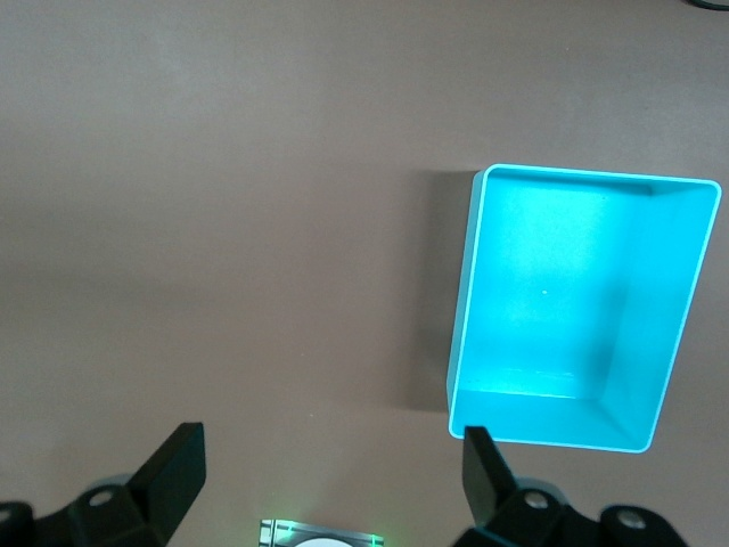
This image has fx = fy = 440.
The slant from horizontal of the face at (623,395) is 88°.
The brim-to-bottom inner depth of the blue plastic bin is 0.105 metres.
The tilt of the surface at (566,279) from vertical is 89°.
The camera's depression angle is 75°.
